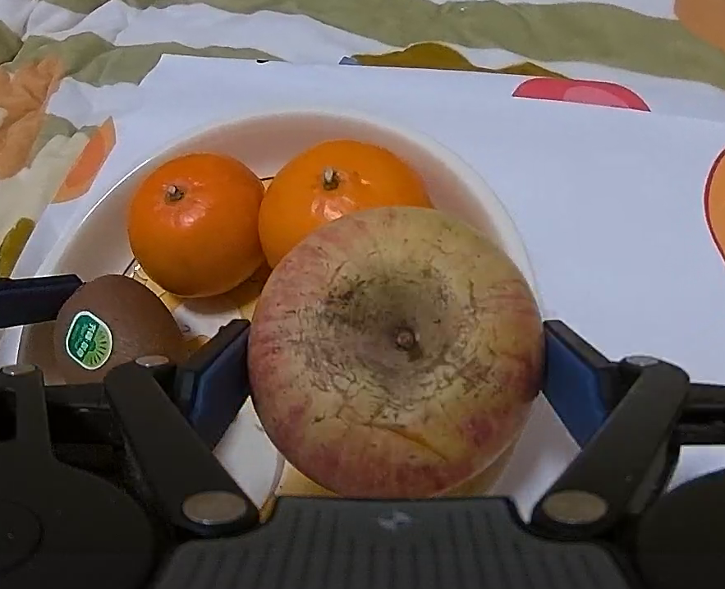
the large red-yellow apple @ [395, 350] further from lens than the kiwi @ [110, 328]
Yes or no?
no
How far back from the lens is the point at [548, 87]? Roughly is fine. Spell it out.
two hundred eighty-two millimetres
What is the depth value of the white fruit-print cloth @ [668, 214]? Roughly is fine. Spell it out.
two hundred twenty-four millimetres
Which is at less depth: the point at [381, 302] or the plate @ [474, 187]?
the point at [381, 302]
